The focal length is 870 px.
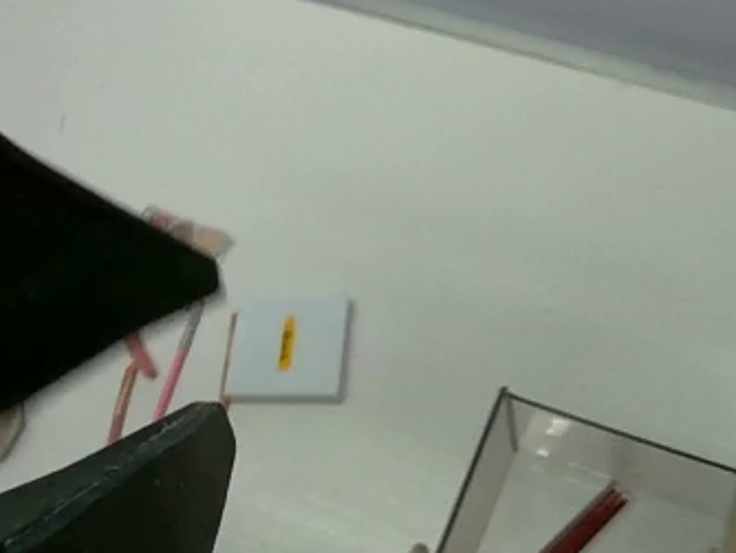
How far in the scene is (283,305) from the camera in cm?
60.3

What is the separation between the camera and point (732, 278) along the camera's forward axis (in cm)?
57.1

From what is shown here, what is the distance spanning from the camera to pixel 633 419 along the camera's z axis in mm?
532

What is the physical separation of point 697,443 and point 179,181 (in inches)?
16.60

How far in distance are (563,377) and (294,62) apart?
352 millimetres

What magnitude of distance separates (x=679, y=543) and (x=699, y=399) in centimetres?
9.4

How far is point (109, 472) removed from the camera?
0.367ft

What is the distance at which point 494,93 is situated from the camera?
2.247 ft

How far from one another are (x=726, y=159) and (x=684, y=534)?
11.23 inches

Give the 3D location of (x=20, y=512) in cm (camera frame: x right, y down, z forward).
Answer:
(-3.7, 2.6, 9.9)

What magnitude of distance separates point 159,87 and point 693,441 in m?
0.50

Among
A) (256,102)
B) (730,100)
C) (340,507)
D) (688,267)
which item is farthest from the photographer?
(256,102)

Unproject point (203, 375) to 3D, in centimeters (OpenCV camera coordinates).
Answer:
(-10.7, 6.6, 59.5)

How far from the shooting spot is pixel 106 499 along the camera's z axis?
10.6cm

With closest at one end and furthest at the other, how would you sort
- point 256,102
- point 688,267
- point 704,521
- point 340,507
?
point 704,521
point 340,507
point 688,267
point 256,102

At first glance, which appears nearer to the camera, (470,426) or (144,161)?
(470,426)

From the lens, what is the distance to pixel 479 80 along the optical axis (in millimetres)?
694

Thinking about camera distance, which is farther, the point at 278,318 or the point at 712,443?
the point at 278,318

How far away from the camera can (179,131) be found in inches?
27.91

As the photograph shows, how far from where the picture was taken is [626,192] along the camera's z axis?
24.37 inches

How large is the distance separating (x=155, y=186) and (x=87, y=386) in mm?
165

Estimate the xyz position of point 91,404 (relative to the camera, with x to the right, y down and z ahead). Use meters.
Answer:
(-0.180, 0.085, 0.598)

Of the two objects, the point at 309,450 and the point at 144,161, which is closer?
the point at 309,450
